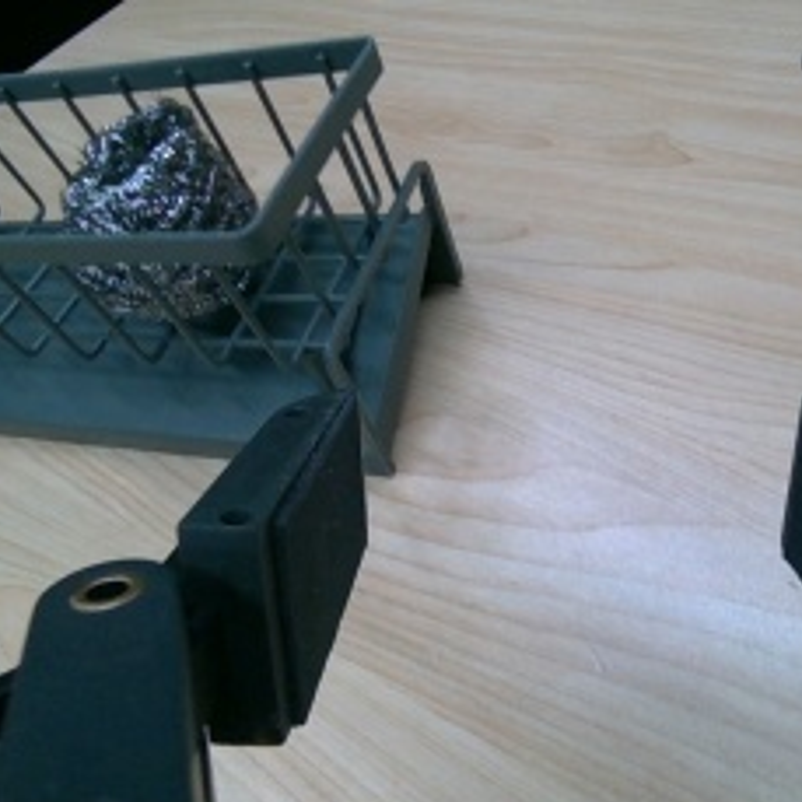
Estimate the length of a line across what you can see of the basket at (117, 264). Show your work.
True size: about 13.1 cm
Opposite edges: (117, 68), (117, 443)
Apparent size = 443 - 68 = 375 px
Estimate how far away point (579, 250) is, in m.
0.303
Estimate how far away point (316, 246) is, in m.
0.281
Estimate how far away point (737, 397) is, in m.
0.247
